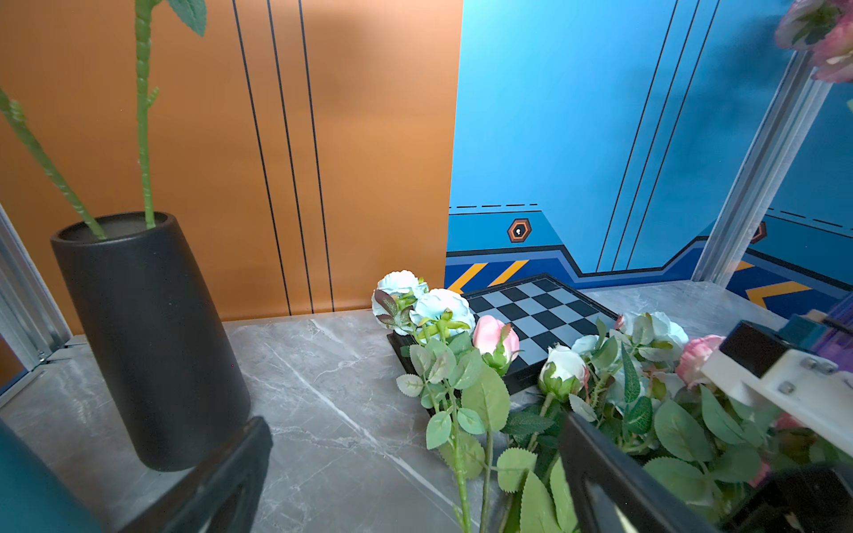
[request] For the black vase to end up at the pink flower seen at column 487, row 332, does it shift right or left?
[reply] Right
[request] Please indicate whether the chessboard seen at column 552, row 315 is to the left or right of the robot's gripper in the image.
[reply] Right
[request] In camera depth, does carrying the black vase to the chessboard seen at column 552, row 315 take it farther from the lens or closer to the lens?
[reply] Farther
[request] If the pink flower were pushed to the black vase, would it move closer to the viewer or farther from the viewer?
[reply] Closer
